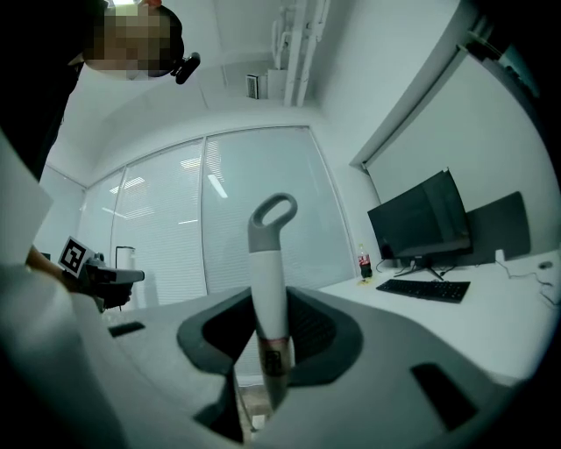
Input: How far does the camera sit from the point at (173,176)?
[A] 2.238m
[B] 1.024m
[C] 4.895m
Output: B
Input: So how far is the point at (181,138) from the point at (357,149)?
[A] 2.877m
[B] 1.126m
[C] 1.800m
[D] 0.704m
Output: C
Input: Given 2m, is the point at (313,116) nearer the camera than that?
[A] Yes
[B] No
Output: A
Input: The point at (181,138) is how far from the camera?
[A] 0.555m
[B] 1.128m
Output: B
